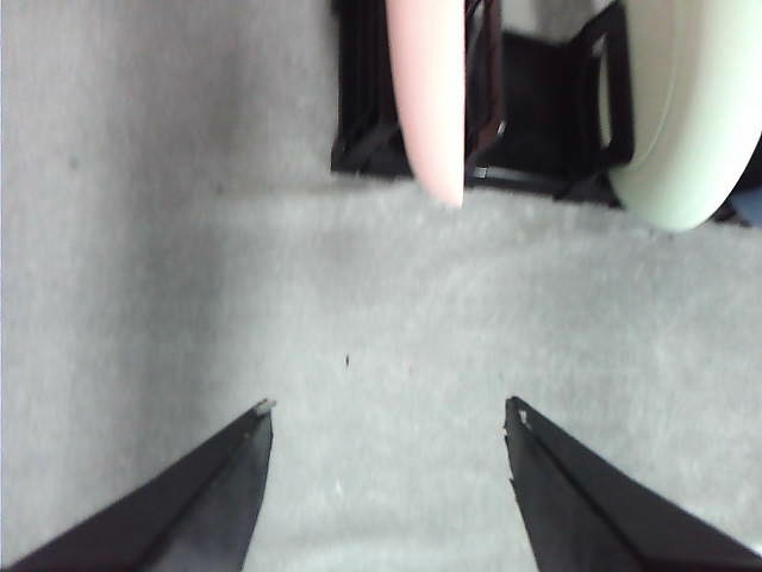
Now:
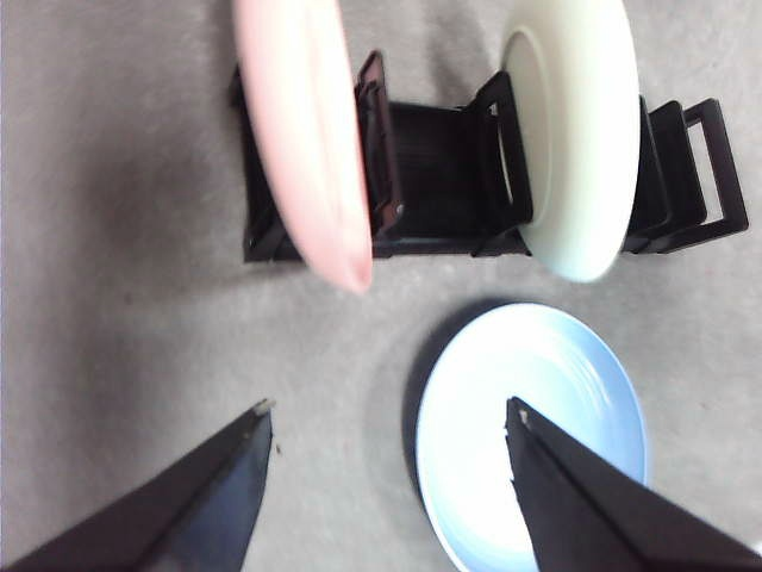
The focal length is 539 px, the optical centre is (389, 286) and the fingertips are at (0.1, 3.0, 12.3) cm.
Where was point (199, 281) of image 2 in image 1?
[288, 184]
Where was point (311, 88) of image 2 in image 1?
out of view
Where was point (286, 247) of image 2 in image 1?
[375, 160]
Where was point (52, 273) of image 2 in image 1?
[150, 153]
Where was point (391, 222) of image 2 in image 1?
[486, 144]
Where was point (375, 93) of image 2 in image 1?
[487, 6]
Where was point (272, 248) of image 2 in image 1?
[361, 160]
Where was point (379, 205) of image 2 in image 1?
[473, 128]
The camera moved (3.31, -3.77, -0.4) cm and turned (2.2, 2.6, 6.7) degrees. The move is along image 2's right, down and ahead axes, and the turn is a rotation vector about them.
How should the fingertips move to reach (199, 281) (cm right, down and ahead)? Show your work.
In image 1: (288, 184)
Lens distortion: small
Corrected for the turn = (288, 184) rotated by (-2.2, -2.6, -6.7) degrees = (253, 218)
Disparity in y = 218 - 281 = -63 px
Pixels from centre = 218 - 286 = -68 px
Depth = (focal length · move down - pixels from centre · move ahead) / disparity = (539 · (-3.77) - (-68) · (-0.4)) / (-63) = (-2032.03 - 27.2) / (-63) = -2059.23 / (-63) = 32.7 cm
Right of the camera = (x - centre x) · depth / focal length = (199 - 389) · 32.7 / 539 = -11.5 cm
Down from the camera = (y - centre y) · depth / focal length = (281 - 286) · 32.7 / 539 = -0.3 cm
From the fingertips = (right, down, depth) - fingertips = (-11.5, -0.3, 32.7) - (0.1, 3.0, 12.3) = (-11.6, -3.3, 20.4) cm
Between the fingers? no
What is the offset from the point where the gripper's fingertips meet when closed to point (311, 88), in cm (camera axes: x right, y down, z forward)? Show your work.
In image 1: out of view, so can't triangulate
Depth ≈ 21.3 cm
Right of the camera = (x - centre x) · depth / focal length = (311 - 389) · 21.3 / 539 = -3.1 cm
Down from the camera = (y - centre y) · depth / focal length = (88 - 286) · 21.3 / 539 = -7.8 cm
From the fingertips = (right, down, depth) - fingertips = (-3.1, -7.8, 21.3) - (0.1, 3.0, 12.3) = (-3.2, -10.8, 9.0) cm
Between the fingers? no
